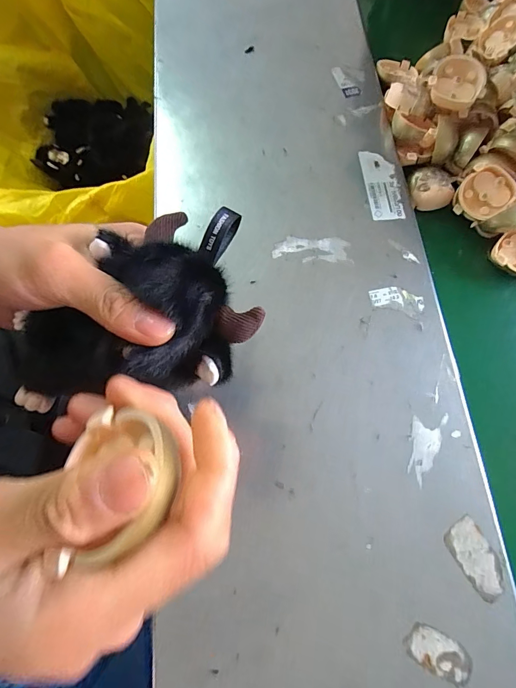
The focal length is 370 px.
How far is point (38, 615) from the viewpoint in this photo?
4.64 inches

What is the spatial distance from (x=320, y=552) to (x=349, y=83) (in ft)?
1.440

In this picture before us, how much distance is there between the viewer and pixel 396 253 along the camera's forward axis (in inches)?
12.35

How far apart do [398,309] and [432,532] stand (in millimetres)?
166

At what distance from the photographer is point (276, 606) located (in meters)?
0.256

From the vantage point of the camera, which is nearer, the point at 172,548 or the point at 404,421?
the point at 172,548

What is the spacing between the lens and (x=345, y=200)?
1.085 ft

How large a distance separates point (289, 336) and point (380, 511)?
14.3 cm

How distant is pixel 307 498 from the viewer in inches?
10.61

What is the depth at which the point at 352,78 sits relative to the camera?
1.191 ft

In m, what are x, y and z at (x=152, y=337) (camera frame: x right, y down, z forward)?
(-0.046, -0.004, 0.167)

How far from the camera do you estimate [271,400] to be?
28.4 cm

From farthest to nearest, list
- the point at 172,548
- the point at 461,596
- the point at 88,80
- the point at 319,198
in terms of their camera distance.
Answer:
the point at 88,80 → the point at 319,198 → the point at 461,596 → the point at 172,548

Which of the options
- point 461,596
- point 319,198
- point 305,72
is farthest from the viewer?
point 305,72

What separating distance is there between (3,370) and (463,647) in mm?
419

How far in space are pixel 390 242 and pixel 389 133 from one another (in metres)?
0.134

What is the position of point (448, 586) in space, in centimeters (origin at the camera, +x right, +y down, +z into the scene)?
(13.0, 16.2, 25.4)

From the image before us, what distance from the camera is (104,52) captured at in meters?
0.742

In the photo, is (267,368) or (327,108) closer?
(267,368)

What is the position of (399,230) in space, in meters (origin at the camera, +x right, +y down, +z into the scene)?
(0.131, -0.105, 0.318)

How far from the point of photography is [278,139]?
0.348 metres

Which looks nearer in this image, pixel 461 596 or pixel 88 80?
pixel 461 596

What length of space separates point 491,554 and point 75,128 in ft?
3.075
